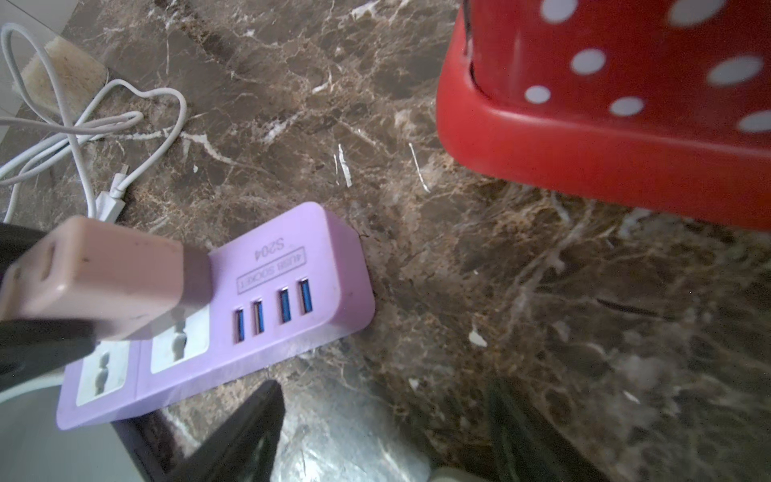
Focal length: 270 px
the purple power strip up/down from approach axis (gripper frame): Up by 0.023 meters
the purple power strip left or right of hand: Left
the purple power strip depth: 0.103 meters
